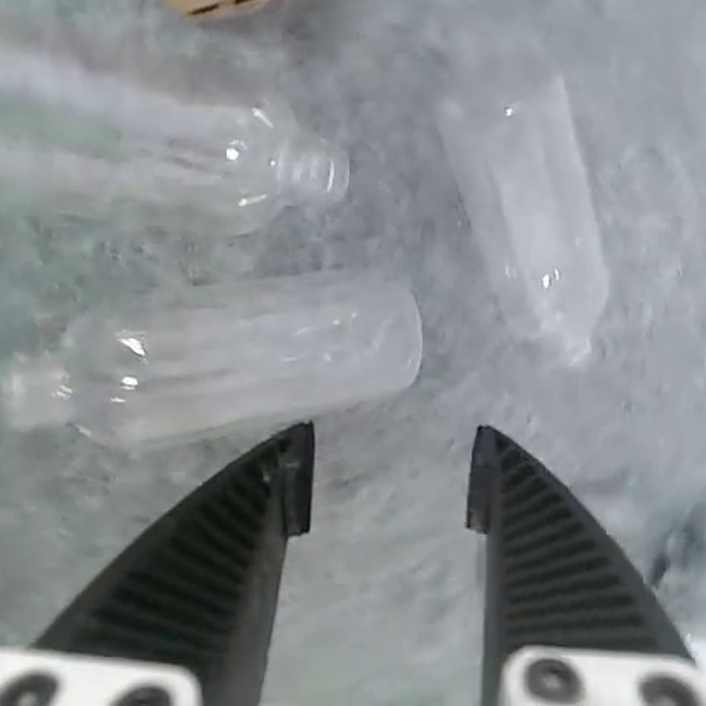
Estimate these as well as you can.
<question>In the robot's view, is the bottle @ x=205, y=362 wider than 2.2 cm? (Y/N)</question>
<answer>Y</answer>
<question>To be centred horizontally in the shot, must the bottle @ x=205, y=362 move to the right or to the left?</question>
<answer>right</answer>
